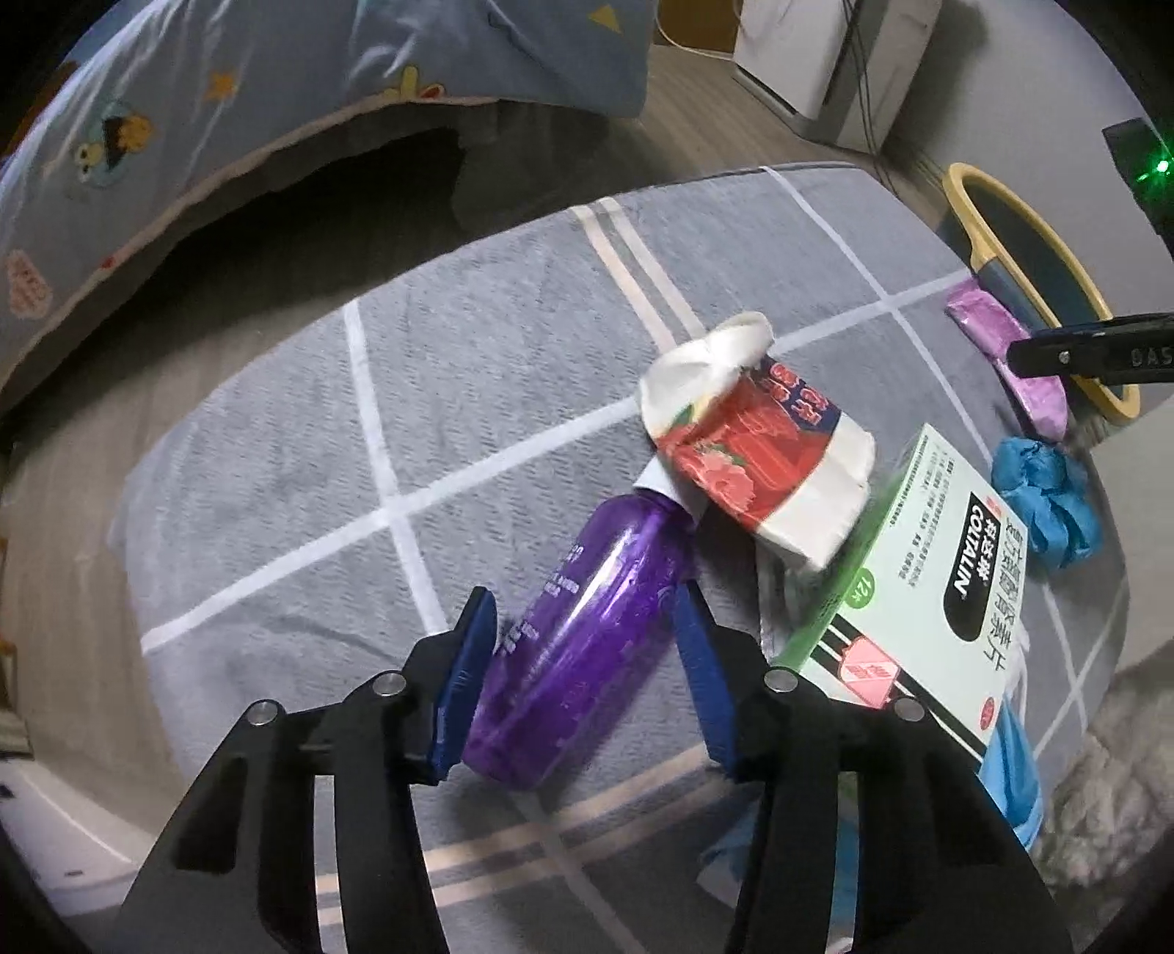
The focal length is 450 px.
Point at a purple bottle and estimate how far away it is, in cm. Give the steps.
Position in the image: (593, 617)
Edge pixels: (538, 593), (635, 663)
Apparent span = √((635 − 538)² + (663 − 593)²) = 120 px
Actual span ≈ 3.2 cm
Depth = focal length × actual span ÷ apparent span = 450 × 3.2 ÷ 120 = 12.0 cm
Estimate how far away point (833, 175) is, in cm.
21.6
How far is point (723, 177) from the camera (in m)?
0.205
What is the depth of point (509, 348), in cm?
16.5
